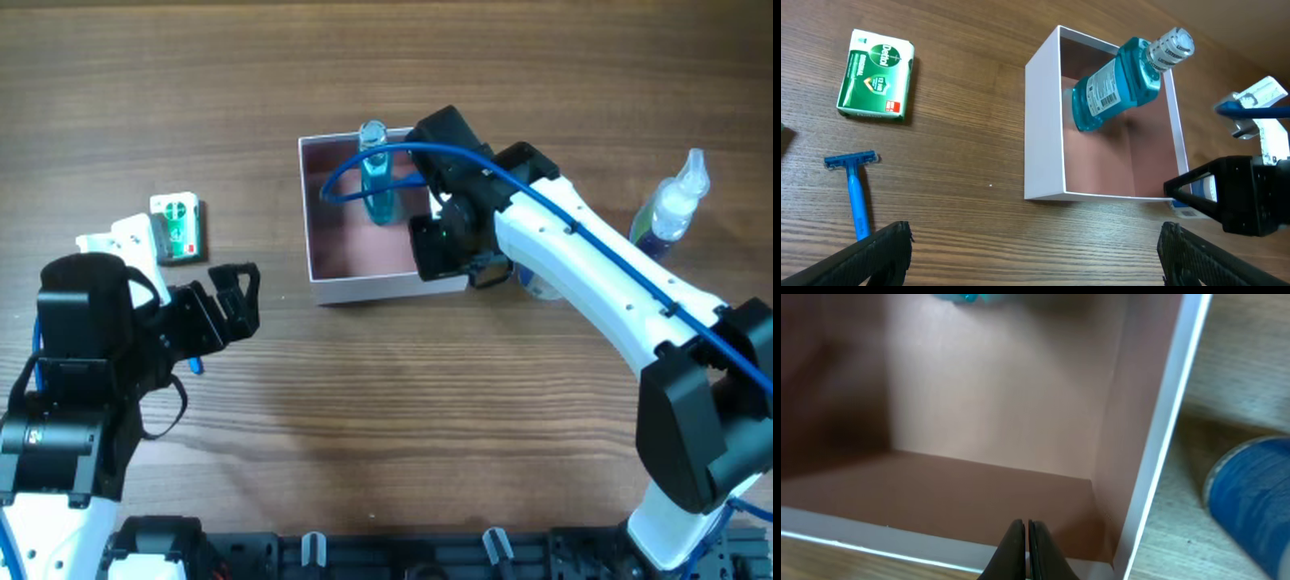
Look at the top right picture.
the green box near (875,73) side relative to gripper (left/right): Left
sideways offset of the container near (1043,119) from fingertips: Right by 0.4 in
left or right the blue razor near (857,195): Left
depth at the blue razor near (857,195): 9.1 in
